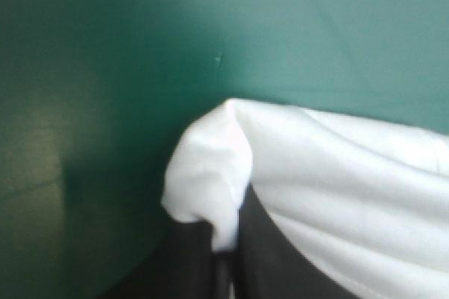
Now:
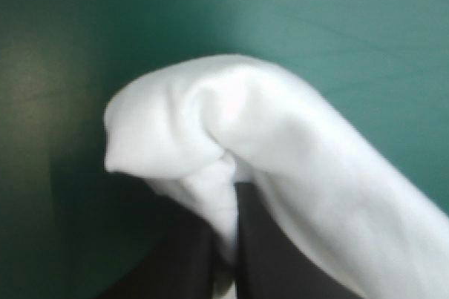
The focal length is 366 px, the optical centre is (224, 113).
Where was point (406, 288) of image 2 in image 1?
out of view
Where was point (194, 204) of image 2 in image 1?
moved
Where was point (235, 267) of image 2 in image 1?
on the gripper
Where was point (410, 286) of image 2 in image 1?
out of view
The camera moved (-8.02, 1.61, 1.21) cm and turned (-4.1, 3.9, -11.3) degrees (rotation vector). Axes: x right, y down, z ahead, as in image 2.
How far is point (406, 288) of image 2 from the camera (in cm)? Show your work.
Same point in image 1: out of view, so can't triangulate
Depth ≈ 11.7 cm
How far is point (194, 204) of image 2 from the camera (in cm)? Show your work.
Same point in image 1: it moved, so can't triangulate
Depth ≈ 9.7 cm
